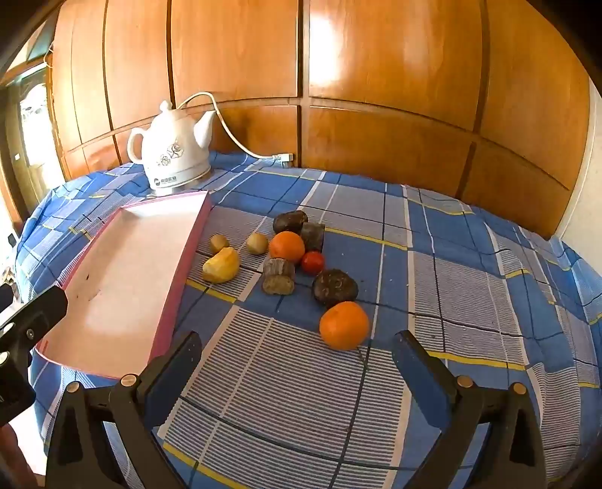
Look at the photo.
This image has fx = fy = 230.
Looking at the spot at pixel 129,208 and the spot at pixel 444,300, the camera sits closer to the spot at pixel 444,300.
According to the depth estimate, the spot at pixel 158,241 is 29.5 centimetres from the camera.
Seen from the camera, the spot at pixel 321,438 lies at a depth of 13.4 centimetres.
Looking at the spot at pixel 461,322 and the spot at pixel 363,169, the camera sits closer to the spot at pixel 461,322.
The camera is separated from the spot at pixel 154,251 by 27.9 centimetres.
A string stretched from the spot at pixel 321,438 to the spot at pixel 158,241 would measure 31.6 centimetres.
